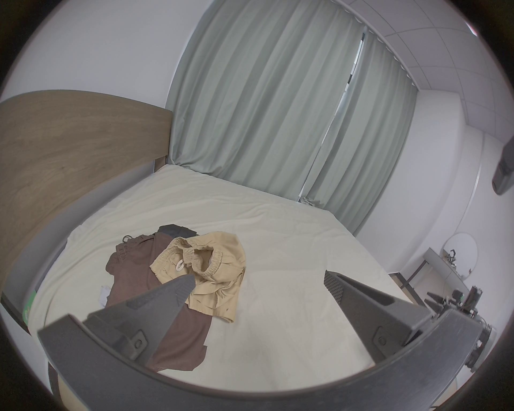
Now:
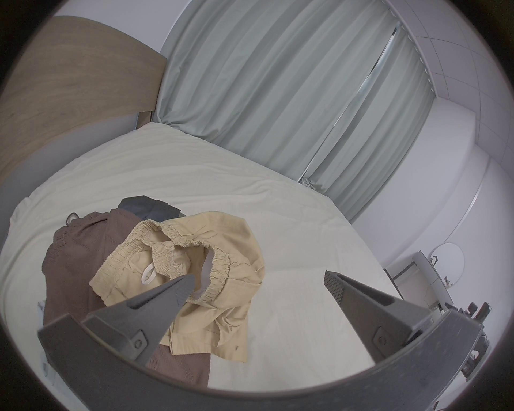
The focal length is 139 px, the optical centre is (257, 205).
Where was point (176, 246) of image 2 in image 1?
[195, 250]
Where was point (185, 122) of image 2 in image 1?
[194, 162]
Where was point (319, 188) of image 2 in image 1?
[318, 204]
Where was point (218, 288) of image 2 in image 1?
[215, 267]
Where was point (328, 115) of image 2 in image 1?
[314, 138]
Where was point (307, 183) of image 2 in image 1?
[306, 200]
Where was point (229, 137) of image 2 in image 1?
[231, 171]
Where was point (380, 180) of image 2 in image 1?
[378, 186]
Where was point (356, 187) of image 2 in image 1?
[355, 197]
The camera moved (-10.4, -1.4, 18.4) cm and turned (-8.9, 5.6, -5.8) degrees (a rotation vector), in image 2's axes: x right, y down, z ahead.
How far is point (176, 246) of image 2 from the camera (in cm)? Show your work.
Match in image 1: (195, 250)
Lens distortion: too large to triangulate
Depth ≈ 21.6 cm
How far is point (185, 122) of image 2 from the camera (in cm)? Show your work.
Match in image 1: (194, 162)
Lens distortion: too large to triangulate
Depth ≈ 88.2 cm
